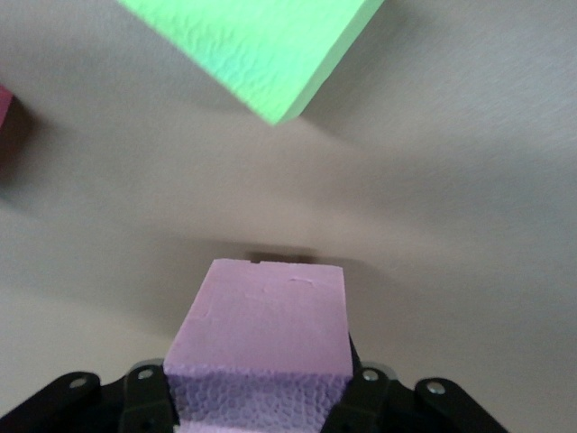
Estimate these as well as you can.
[request] Could you estimate how far the pink block at (261, 347) is from the camera, in centimeters? Roughly is fine. Digits only.
[reply] 11
[request] Is the camera more than 6.9 cm away from the spot at (160, 115)? (Y/N)
[reply] Y
[request] How much distance lies between the pink block at (261, 347) and the spot at (245, 333), point to point, in centimeters? Roughly is fine. Digits only.
[reply] 1
[request] Distance of the spot at (153, 122) from the lens, in centimeters? Roughly is fine. Digits only.
[reply] 17
[request] From this vantage point, how far off is the spot at (414, 61), in centimeters? Roughly is fine. Digits only.
[reply] 15
